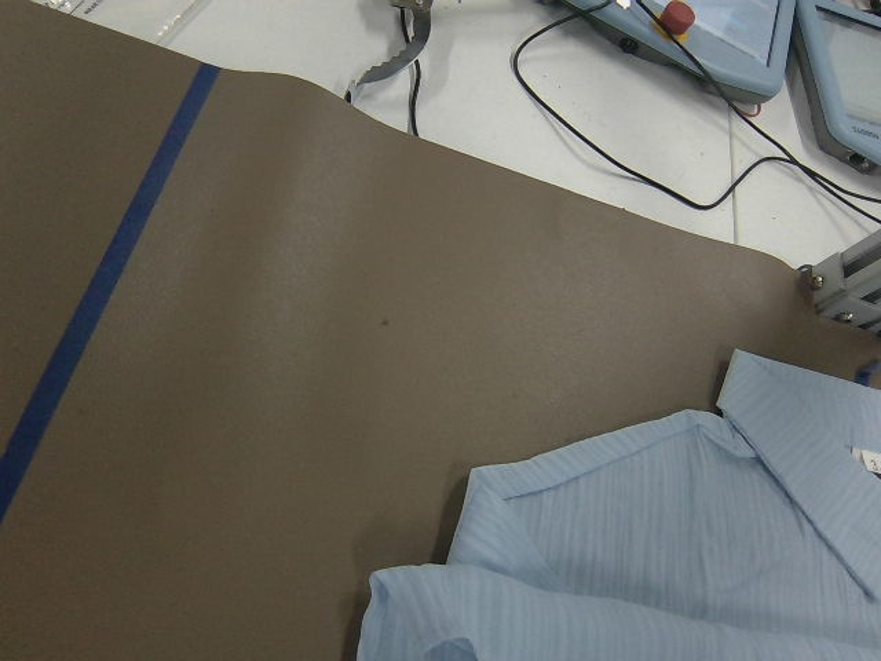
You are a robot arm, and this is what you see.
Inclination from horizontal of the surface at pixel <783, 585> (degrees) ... 2 degrees
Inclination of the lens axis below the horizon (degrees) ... 60 degrees
